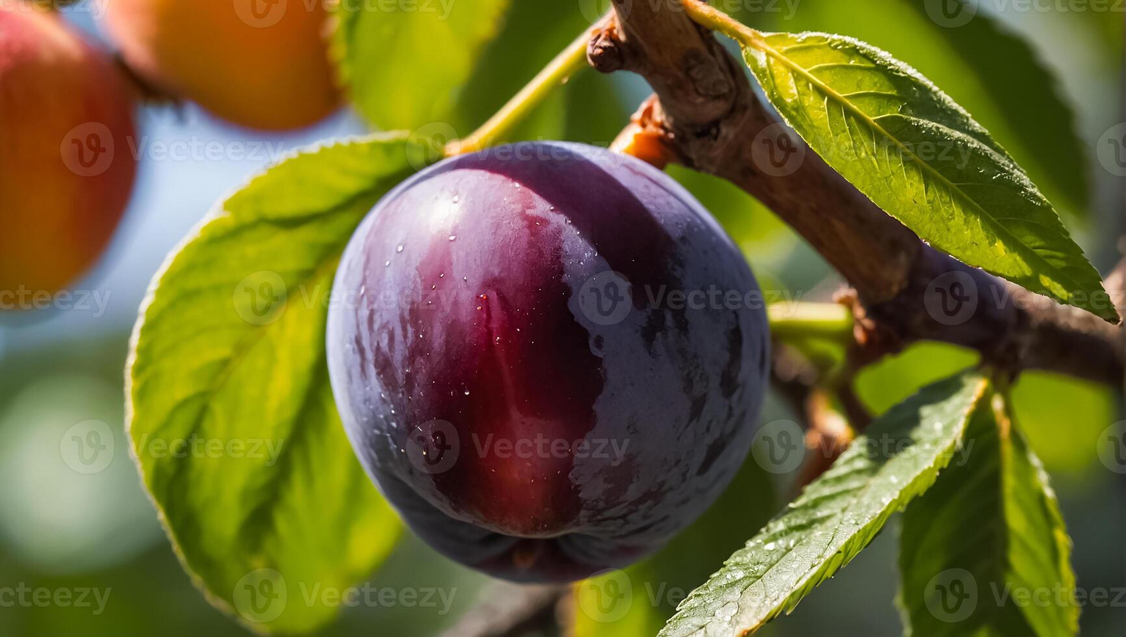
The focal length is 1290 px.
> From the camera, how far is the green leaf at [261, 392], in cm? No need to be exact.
It's about 19 cm away.
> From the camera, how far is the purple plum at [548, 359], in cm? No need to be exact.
It's about 14 cm away.
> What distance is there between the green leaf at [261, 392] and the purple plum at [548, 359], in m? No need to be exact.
Just about 0.07 m.
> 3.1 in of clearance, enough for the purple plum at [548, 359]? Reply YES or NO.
YES
